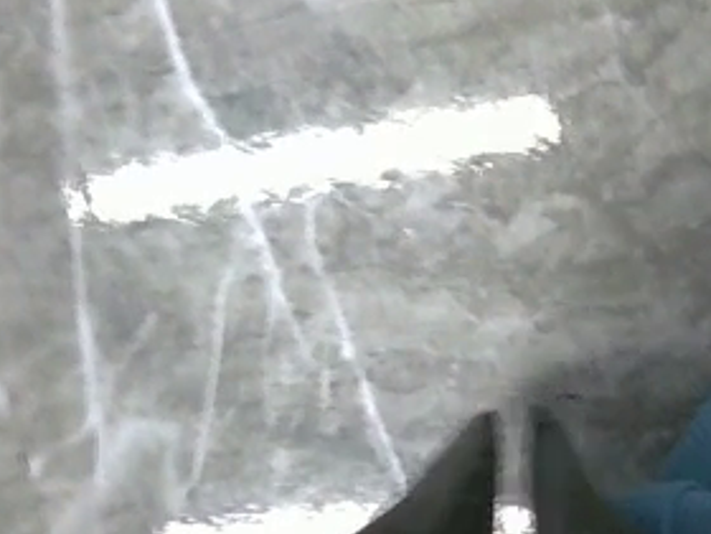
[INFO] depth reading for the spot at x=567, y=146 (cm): 15
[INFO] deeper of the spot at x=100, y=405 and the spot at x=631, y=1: spot at x=100, y=405
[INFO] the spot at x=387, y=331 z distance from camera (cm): 16
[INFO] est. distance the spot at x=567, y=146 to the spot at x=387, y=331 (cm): 4
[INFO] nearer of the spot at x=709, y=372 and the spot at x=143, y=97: spot at x=709, y=372
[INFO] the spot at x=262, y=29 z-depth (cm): 16
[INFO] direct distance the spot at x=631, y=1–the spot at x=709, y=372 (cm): 6
